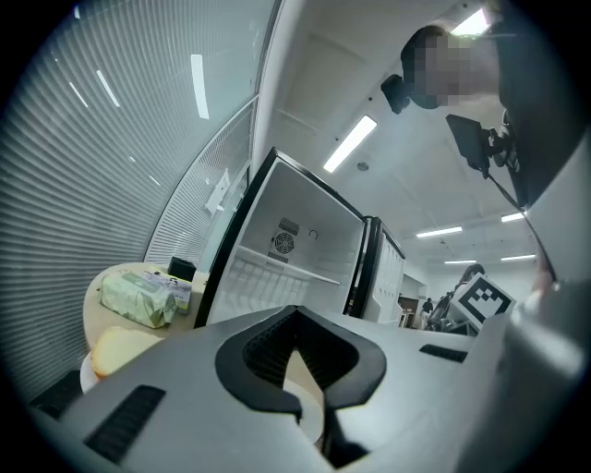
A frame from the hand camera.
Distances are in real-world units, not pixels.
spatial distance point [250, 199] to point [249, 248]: 0.8 ft
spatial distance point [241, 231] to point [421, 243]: 19.2 ft
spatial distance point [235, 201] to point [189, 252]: 5.4 ft
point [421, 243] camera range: 13.0 ft
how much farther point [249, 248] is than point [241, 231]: 0.7 ft
